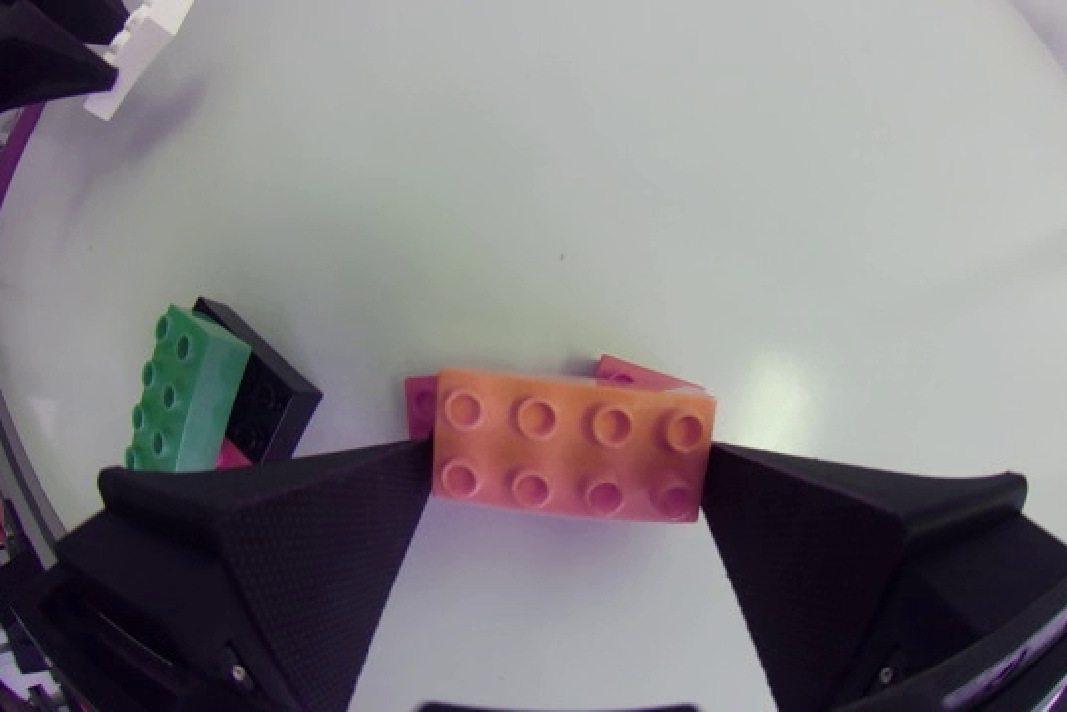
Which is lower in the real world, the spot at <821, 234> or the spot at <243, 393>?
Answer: the spot at <821, 234>
